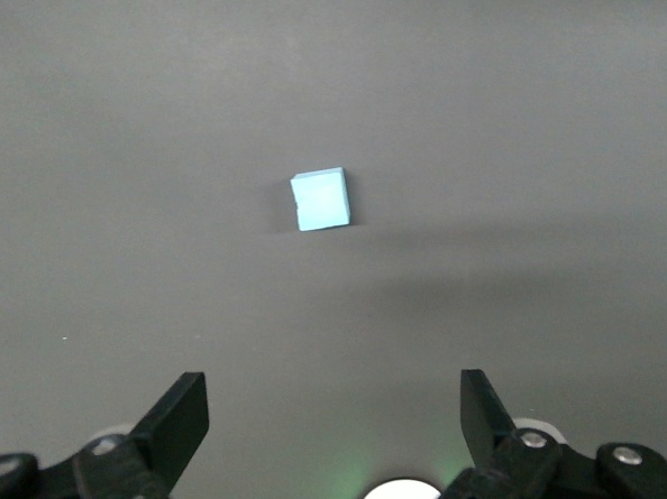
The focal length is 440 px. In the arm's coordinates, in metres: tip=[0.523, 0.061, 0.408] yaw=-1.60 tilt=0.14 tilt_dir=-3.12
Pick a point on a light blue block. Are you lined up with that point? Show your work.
Light blue block: pixel (320, 191)
Where the gripper would land: (352, 210)
Offset right in the picture ≈ -0.036 m
Offset up in the picture ≈ 0.033 m
Picture right, in the arm's axes = (cos(yaw), sin(yaw)) = (cos(-1.60), sin(-1.60)) = (-0.029, -1.000)
Picture up, in the arm's axes = (-sin(yaw), cos(yaw)) = (1.000, -0.029)
Move = offset right × picture right + offset up × picture up = -0.036 × (-0.029, -1.000) + 0.033 × (1.000, -0.029) = (0.034, 0.035) m
New position = tip + move = (0.523, 0.061) + (0.034, 0.035) = (0.557, 0.096) m
Length of the move = √(0.034² + 0.035²) = 0.049 m
Lined up (within 0.02 m)? 0.049 ≥ 0.02, so no
